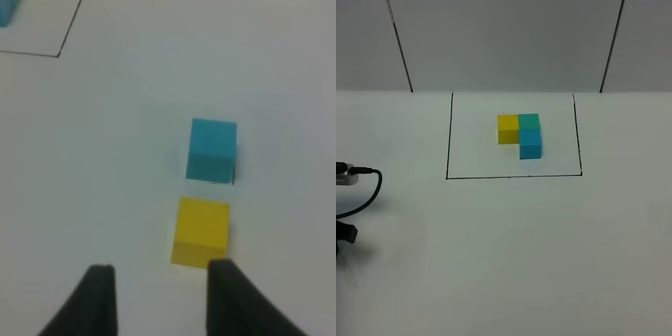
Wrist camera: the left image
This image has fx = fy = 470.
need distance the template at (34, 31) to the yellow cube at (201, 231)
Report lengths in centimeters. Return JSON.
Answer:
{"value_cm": 35.8}
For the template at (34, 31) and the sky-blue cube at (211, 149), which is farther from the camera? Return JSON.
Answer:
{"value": "template"}
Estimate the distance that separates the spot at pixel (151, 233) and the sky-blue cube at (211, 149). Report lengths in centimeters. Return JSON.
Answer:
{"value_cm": 9.0}
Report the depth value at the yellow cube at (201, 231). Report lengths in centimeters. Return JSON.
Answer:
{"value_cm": 36.5}
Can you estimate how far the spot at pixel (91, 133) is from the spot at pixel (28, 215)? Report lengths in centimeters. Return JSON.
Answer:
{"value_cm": 11.0}
